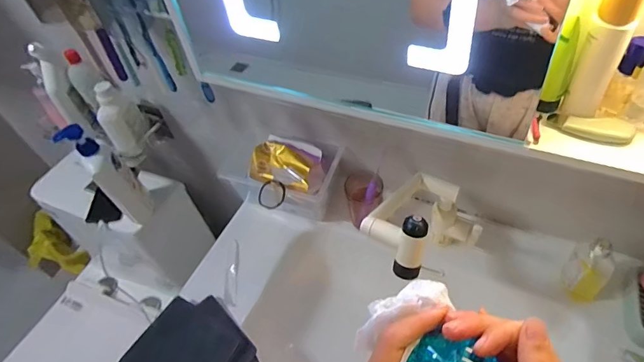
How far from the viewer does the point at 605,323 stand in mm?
636

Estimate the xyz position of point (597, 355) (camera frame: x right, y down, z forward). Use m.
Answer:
(0.423, 0.267, 0.622)

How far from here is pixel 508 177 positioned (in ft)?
2.50

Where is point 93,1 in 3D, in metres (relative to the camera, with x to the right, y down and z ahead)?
(-0.334, -0.267, 0.646)

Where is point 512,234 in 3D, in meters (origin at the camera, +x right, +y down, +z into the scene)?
(0.364, 0.102, 0.778)

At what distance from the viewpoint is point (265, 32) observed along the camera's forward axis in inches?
20.09

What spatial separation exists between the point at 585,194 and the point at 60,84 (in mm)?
1101

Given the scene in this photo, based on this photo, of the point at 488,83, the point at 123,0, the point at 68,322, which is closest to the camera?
the point at 123,0

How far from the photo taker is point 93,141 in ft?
2.84

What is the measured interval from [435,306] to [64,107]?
3.350ft

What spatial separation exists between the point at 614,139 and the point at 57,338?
4.404ft

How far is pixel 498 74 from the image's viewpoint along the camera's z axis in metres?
0.82

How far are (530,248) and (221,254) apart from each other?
0.58 meters

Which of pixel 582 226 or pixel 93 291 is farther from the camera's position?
pixel 93 291

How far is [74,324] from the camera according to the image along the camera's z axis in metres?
1.22

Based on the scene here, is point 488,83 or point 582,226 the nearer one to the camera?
point 582,226

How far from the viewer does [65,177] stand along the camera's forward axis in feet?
3.81

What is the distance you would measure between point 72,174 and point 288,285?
2.354ft

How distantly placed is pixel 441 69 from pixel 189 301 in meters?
0.59

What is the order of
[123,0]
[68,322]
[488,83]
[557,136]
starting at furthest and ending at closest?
[68,322]
[488,83]
[123,0]
[557,136]

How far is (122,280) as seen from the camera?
50.62 inches

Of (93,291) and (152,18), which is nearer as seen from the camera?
(152,18)

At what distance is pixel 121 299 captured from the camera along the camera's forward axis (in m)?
1.27
